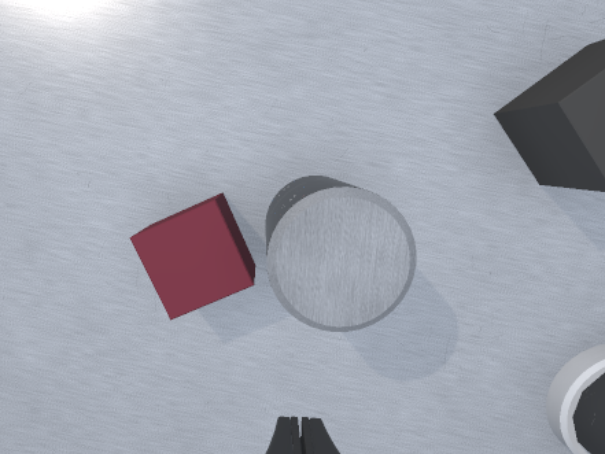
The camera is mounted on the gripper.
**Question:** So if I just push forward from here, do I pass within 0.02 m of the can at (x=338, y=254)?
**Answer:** No

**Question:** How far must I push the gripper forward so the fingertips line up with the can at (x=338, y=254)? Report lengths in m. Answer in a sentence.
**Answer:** Projected onto the approach axis, the distance from the fingertips to the can at (x=338, y=254) comes to 0.084 m.

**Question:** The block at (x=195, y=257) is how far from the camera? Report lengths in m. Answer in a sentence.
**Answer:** The camera sees the block at (x=195, y=257) at a depth of 0.280 m.

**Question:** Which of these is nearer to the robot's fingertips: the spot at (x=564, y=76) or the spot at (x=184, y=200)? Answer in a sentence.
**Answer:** Looking at the spot at (x=564, y=76) and the spot at (x=184, y=200), the one closer to the robot's fingers is the spot at (x=184, y=200).

